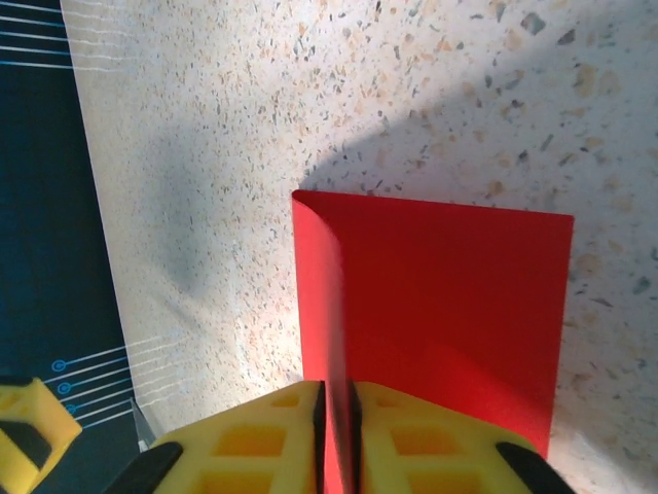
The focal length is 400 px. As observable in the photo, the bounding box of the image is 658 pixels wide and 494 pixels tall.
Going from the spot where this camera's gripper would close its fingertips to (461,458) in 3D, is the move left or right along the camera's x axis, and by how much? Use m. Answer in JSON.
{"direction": "right", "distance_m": 0.018}

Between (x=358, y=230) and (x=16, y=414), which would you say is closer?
(x=358, y=230)

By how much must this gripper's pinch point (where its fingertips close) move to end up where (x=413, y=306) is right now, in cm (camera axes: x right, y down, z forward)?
(2.0, -2.0, 1.0)

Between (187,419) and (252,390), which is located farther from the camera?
(187,419)

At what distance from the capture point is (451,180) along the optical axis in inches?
3.87

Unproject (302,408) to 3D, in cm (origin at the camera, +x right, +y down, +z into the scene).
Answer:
(-0.5, 2.9, 7.4)

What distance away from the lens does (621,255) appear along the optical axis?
0.238ft

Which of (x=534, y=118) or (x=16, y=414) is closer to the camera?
(x=534, y=118)

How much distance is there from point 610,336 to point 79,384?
73.0cm

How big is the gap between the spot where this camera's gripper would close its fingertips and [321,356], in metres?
0.05

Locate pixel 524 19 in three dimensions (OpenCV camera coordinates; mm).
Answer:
(38, -46, 78)

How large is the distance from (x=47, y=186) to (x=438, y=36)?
64.5 cm

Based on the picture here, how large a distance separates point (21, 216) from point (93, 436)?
1.180ft

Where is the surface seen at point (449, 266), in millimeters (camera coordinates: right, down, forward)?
(28, 3, 95)

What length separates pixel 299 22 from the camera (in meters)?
0.13

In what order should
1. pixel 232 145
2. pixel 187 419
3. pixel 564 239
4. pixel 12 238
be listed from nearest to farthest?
pixel 564 239
pixel 232 145
pixel 187 419
pixel 12 238

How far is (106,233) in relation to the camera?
1.853ft

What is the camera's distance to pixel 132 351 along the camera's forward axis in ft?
1.86

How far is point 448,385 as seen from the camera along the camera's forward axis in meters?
0.10

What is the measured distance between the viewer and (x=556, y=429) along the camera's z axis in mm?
88

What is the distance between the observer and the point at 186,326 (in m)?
0.31

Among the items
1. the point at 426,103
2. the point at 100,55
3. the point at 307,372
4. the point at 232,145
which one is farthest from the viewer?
the point at 100,55

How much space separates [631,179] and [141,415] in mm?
692

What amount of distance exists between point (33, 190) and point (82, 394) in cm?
31.8

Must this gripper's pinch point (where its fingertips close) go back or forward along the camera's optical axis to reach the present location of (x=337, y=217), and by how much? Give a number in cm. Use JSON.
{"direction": "forward", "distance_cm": 2.9}

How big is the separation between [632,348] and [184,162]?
0.24 meters

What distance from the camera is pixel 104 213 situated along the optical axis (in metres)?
0.55
